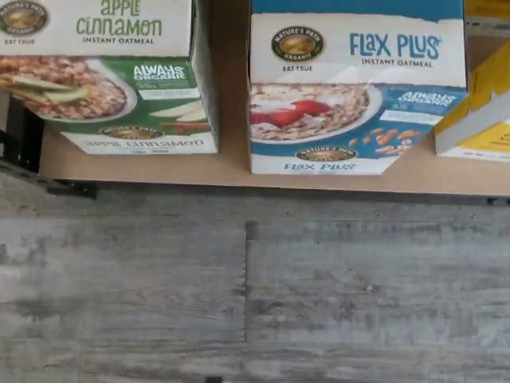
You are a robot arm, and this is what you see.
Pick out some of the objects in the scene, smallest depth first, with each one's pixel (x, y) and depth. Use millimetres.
- blue oatmeal box: [338, 87], 271 mm
- green oatmeal box: [111, 76], 285 mm
- yellow box: [479, 127], 384 mm

